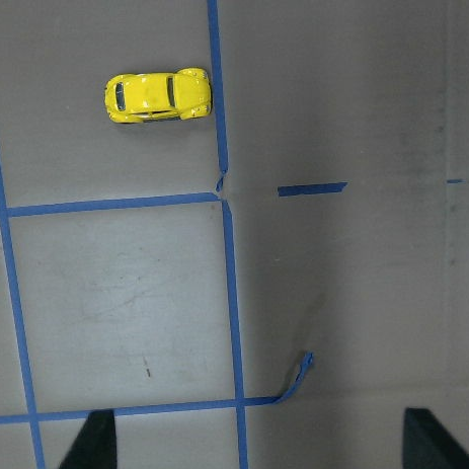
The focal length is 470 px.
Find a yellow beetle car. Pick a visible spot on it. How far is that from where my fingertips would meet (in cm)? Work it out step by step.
Where the fingertips would meet: at (261, 413), depth ≈ 16.0 cm
Yellow beetle car: at (138, 98), depth ≈ 45.3 cm
Forward = object depth − fingertip depth = 45.3 − 16.0 = 29.3 cm
Right of the fingertips ≈ -9.8 cm
Down from the fingertips ≈ -19.8 cm
Straight-line distance = √(forward² + right² + down²) = √(29.3² + (-9.8)² + (-19.8)²) = 36.7 cm
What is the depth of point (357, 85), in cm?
49.0
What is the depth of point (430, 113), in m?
0.496
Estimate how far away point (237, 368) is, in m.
0.541
